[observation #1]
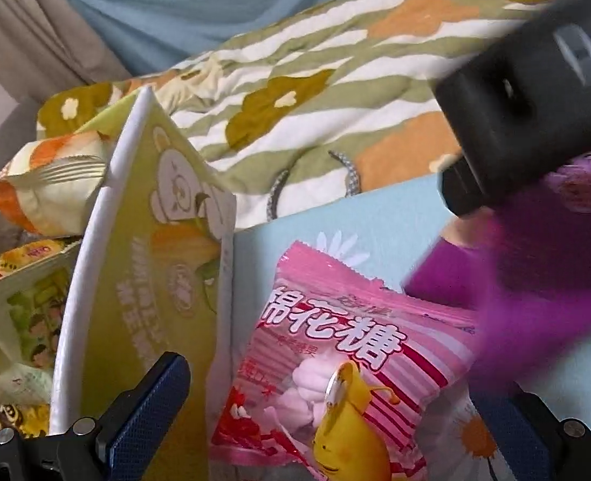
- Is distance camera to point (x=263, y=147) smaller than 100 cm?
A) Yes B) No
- A
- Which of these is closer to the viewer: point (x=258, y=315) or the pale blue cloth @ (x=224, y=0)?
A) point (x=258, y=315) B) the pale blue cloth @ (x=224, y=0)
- A
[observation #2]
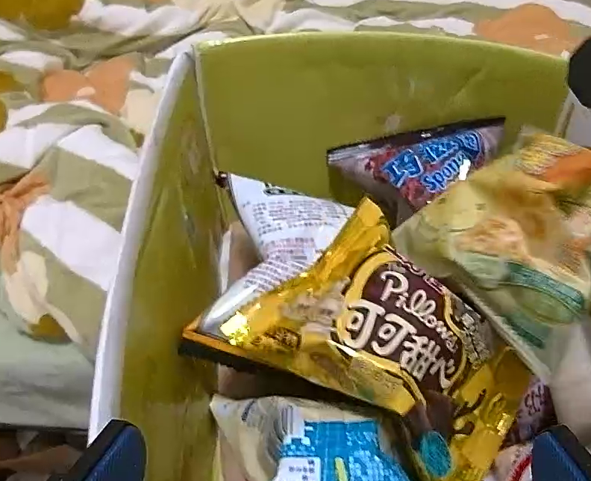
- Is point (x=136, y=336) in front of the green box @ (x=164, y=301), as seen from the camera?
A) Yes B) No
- A
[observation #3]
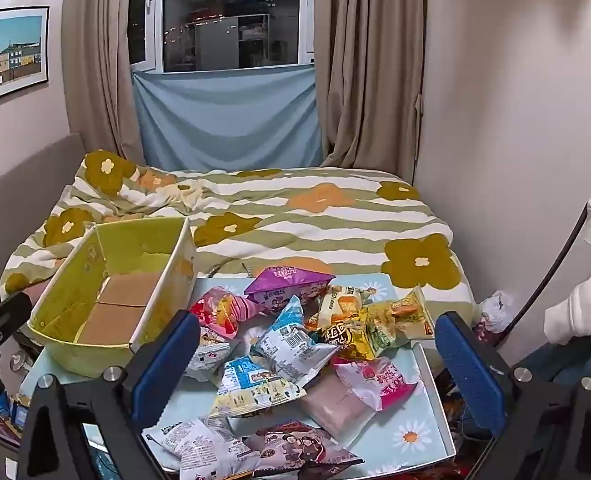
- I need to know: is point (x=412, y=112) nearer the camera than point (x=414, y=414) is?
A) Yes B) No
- B
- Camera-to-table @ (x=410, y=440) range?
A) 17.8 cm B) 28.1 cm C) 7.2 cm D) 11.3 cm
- B
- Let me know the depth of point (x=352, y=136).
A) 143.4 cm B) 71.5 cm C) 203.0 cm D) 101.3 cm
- A
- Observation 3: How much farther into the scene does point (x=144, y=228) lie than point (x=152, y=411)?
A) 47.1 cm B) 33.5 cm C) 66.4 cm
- A
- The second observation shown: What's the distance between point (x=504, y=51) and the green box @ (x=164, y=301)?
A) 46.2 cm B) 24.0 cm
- B
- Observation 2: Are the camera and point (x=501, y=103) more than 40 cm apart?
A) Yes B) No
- B
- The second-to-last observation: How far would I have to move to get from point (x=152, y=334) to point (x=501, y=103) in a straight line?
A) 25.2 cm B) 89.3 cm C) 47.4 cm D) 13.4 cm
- A
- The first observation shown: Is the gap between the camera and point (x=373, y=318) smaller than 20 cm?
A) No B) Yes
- B
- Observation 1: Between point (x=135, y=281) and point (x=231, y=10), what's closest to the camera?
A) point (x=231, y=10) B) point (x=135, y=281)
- B
